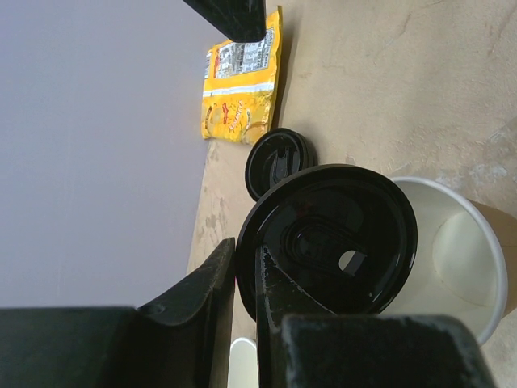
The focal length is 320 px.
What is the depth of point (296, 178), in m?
0.136
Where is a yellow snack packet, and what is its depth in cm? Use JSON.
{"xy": [241, 70], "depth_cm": 45.2}
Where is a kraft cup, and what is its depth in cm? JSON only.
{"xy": [467, 238], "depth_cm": 21.4}
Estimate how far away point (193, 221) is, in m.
0.652
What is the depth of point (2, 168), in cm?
47.5
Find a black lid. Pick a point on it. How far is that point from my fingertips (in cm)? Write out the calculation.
Where the fingertips would meet: at (246, 248), depth ≈ 14.8 cm
Black lid: at (336, 225), depth ≈ 16.1 cm
Forward = object depth − fingertip depth = 16.1 − 14.8 = 1.3 cm
Right of the fingertips ≈ 4.5 cm
Down from the fingertips ≈ -0.9 cm
Total distance = √(forward² + right² + down²) = √(1.3² + 4.5² + (-0.9)²) = 4.8 cm
